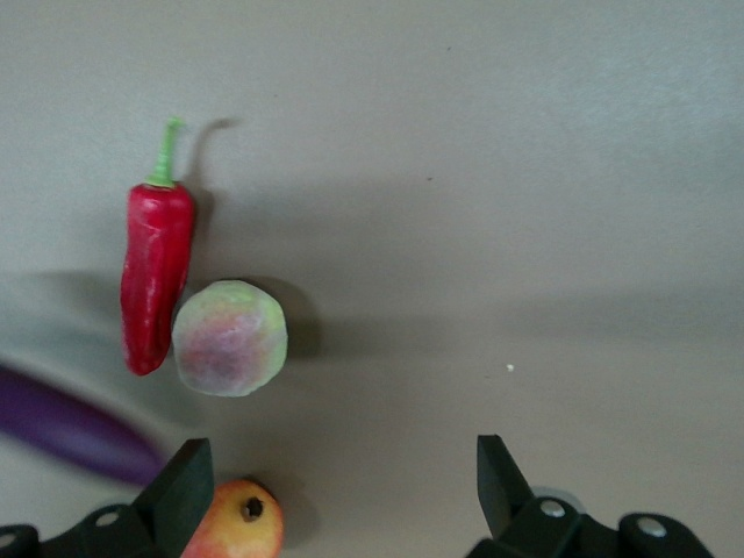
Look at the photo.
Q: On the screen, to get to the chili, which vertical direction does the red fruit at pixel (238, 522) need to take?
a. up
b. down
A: a
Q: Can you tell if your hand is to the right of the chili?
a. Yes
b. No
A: a
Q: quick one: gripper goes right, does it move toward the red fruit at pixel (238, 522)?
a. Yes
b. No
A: b
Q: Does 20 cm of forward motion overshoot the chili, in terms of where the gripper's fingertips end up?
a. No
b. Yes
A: b
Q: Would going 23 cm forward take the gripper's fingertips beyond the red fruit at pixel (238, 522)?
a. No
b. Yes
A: b
